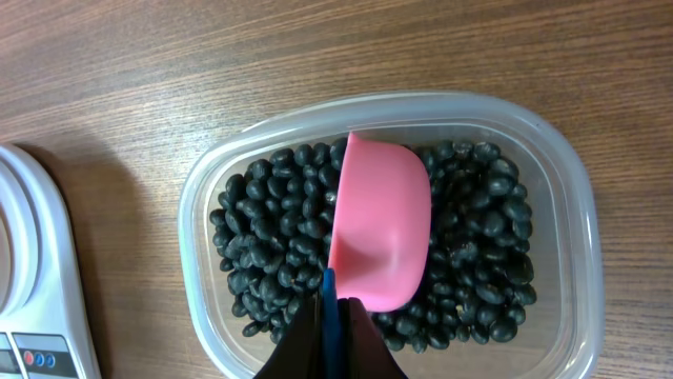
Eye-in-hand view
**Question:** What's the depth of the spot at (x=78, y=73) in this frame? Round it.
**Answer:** The spot at (x=78, y=73) sits about 0.26 metres away.

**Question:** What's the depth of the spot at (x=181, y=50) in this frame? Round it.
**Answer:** The spot at (x=181, y=50) sits about 0.23 metres away.

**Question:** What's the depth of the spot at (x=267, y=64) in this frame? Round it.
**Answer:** The spot at (x=267, y=64) sits about 0.21 metres away.

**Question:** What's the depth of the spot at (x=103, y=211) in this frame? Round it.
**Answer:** The spot at (x=103, y=211) sits about 0.27 metres away.

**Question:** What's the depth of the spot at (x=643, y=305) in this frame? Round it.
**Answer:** The spot at (x=643, y=305) sits about 0.16 metres away.

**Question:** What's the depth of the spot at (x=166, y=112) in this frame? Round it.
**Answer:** The spot at (x=166, y=112) sits about 0.24 metres away.

